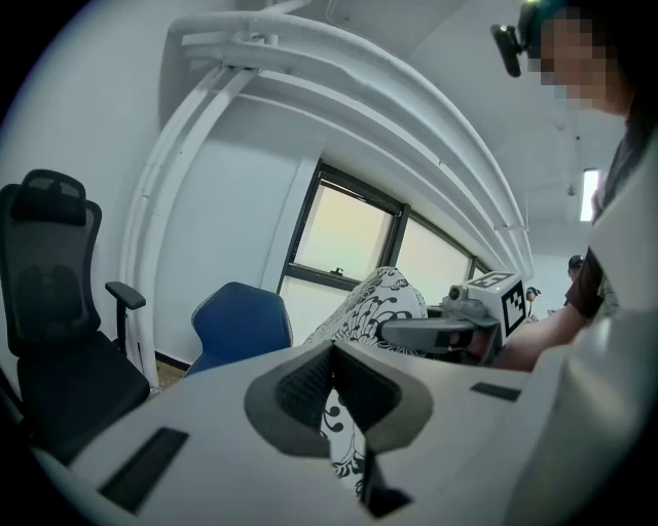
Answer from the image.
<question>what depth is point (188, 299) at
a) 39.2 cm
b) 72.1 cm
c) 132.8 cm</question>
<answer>b</answer>
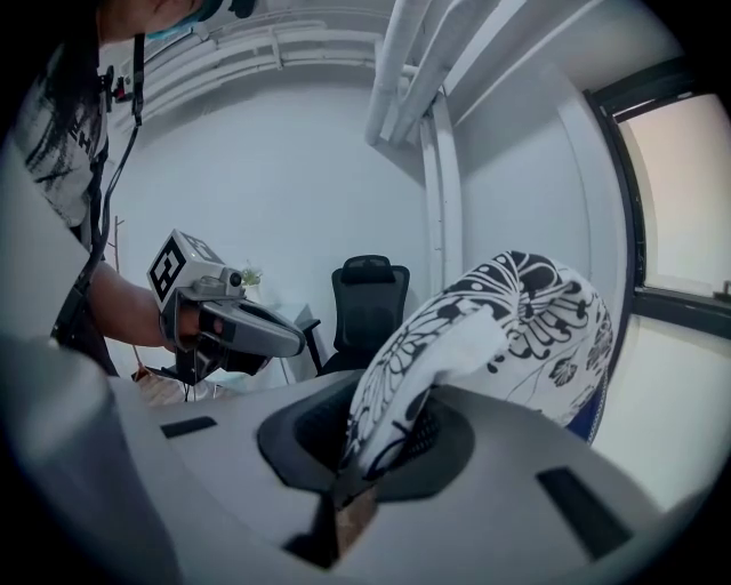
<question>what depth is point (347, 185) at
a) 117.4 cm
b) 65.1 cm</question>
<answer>a</answer>
